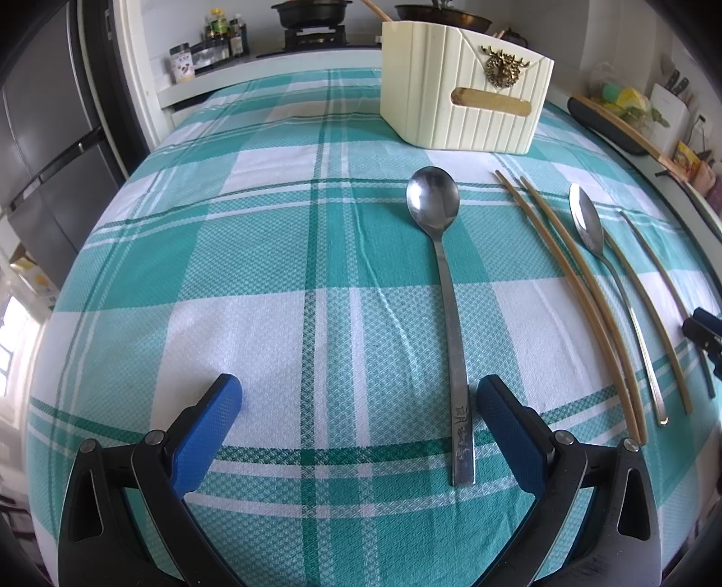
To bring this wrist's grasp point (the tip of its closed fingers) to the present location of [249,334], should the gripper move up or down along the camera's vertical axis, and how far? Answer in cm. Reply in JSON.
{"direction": "up", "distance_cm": 1.8}

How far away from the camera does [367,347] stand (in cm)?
12.1

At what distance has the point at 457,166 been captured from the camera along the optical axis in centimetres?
21.4

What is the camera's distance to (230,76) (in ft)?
1.437

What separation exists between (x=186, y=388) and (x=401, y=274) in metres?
0.122

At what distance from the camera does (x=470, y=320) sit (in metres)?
0.129

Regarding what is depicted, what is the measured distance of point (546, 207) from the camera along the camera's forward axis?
0.179m

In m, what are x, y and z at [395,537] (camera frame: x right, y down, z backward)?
(0.014, 0.089, -0.075)

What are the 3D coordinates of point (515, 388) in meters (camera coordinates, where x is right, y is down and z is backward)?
(0.071, 0.041, -0.108)

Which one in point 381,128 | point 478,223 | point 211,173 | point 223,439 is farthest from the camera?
point 381,128

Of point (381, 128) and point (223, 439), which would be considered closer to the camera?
point (223, 439)

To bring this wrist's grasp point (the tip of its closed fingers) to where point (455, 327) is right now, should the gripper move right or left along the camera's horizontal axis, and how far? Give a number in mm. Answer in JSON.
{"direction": "right", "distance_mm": 46}

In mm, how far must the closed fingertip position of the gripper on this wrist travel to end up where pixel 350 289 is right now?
41

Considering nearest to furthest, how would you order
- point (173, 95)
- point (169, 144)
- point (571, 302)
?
point (571, 302) < point (169, 144) < point (173, 95)

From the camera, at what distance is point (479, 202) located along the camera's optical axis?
0.608 feet

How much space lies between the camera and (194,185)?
0.669ft

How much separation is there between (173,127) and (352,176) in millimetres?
665

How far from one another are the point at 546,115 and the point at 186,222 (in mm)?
665

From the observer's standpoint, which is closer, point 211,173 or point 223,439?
point 223,439

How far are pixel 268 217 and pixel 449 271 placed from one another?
11.8 cm

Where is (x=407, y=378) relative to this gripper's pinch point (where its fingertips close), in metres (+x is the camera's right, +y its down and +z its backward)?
(0.021, -0.002, 0.017)

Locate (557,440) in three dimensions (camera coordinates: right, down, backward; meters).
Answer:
(0.059, 0.042, -0.059)

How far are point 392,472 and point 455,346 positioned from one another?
6.2cm

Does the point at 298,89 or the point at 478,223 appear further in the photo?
the point at 298,89

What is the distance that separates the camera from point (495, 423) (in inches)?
3.41

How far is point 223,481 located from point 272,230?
0.467 ft

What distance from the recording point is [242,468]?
8.9 centimetres
